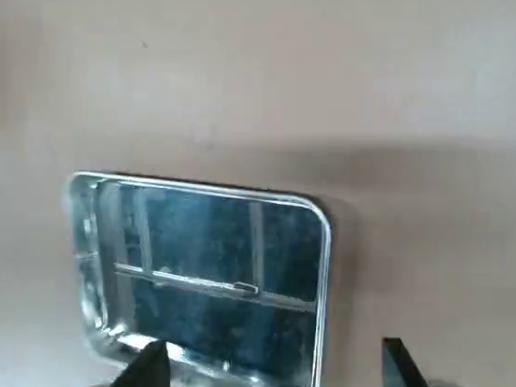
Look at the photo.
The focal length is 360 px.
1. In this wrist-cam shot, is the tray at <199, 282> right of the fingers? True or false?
false
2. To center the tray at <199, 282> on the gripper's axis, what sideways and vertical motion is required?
3.3 inches left / 1.2 inches down
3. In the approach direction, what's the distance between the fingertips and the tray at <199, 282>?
~7.1 inches
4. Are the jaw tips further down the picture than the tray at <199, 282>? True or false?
true
